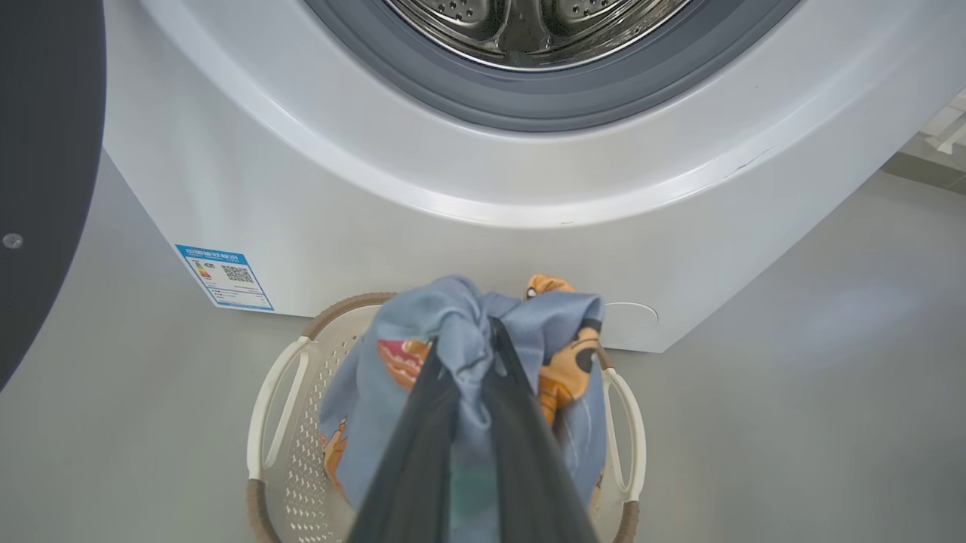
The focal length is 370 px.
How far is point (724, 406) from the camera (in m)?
0.487
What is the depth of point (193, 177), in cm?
27.4
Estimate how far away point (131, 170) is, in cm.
27.0
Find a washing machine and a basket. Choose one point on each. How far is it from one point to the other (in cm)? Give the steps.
Washing machine: at (367, 145), depth ≈ 26.7 cm
Basket: at (299, 511), depth ≈ 28.3 cm
Gap across the image ≈ 28.2 cm
Depth gap = 28.3 - 26.7 = 1.6 cm
Distance = √(gap across the image² + depth gap²) = √(28.2² + 1.6²) = 28.2 cm
